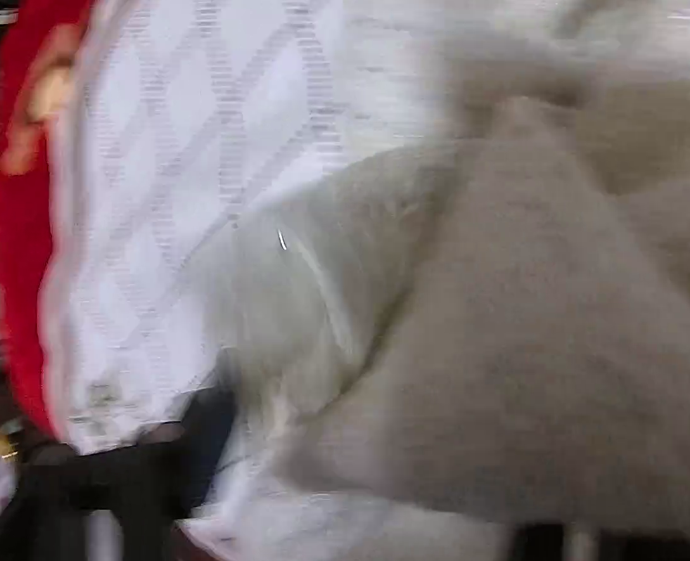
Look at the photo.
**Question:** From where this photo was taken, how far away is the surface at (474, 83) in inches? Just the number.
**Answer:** 3.0

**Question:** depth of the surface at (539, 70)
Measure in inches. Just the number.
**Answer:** 2.8

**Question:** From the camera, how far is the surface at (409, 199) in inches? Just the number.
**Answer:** 3.4

